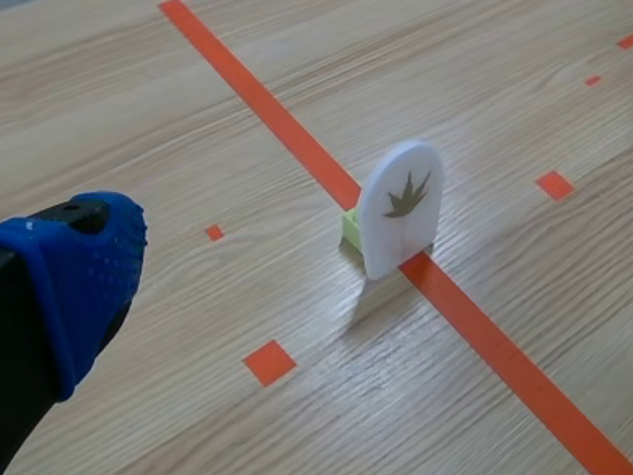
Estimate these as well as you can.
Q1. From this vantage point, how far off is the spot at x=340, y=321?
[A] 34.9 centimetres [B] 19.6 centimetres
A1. A

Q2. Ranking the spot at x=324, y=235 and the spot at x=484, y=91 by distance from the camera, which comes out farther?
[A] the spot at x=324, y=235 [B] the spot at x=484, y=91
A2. B

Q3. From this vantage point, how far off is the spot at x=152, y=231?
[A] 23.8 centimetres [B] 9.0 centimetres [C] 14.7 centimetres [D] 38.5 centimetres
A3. D

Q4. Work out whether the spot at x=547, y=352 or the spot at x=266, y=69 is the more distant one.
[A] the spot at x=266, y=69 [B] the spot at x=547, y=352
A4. A

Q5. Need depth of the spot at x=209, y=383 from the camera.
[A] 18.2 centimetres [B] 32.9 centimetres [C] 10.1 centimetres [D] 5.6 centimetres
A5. B

